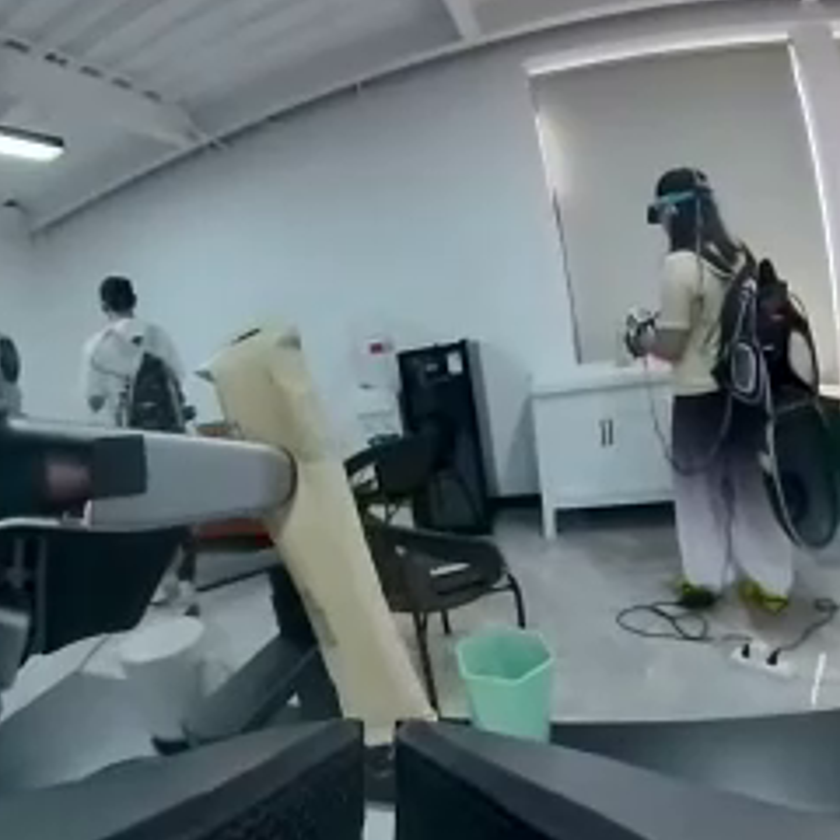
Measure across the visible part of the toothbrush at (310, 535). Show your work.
Actual size ≈ 3.5 cm
Endpoints: (276, 548), (358, 519)
Apparent size = √((358 − 276)² + (548 − 519)²) = 87 px
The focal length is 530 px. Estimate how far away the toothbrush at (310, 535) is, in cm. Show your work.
Depth = focal length × actual size ÷ apparent size = 530 × 3.5 ÷ 87 = 21.3 cm
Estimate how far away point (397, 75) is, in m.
2.722
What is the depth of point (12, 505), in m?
0.144
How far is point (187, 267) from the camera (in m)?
3.382
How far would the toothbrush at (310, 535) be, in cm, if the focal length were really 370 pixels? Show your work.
Depth = focal length × actual size ÷ apparent size = 370 × 3.5 ÷ 87 = 14.9 cm
